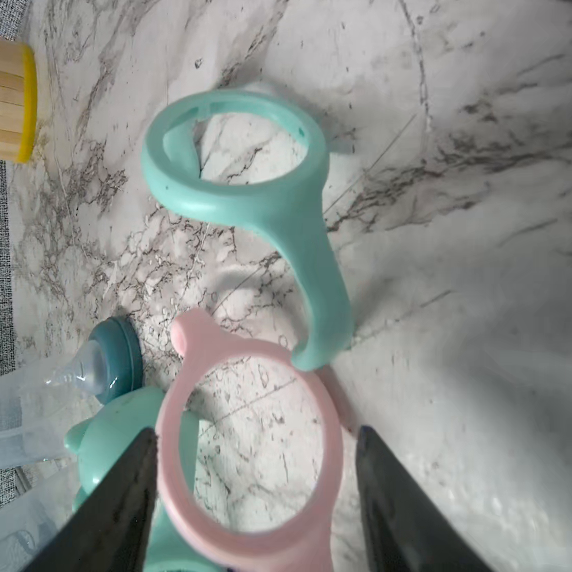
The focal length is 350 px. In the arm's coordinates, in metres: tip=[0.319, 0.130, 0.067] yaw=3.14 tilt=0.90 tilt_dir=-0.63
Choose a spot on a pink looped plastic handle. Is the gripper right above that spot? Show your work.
Pink looped plastic handle: at (329, 447)
Spot straight below the gripper: (359, 397)
Error right in the picture ~ -0.005 m
Error up in the picture ~ -0.015 m
Picture right, in the arm's axes = (cos(yaw), sin(yaw)) = (cos(3.14), sin(3.14)) = (-1.000, 0.002)
Picture up, in the arm's axes = (-sin(yaw), cos(yaw)) = (-0.002, -1.000)
Move = error right * picture right + error up * picture up = -0.005 * (-1.000, 0.002) + (-0.015) * (-0.002, -1.000) = (0.005, 0.015) m
Goal = tip + move = (0.319, 0.130) + (0.005, 0.015) = (0.324, 0.145) m
Distance to move = sqrt(0.005**2 + 0.015**2) = 0.016 m
Lined up (within 0.02 m)? 0.016 < 0.02, so yes
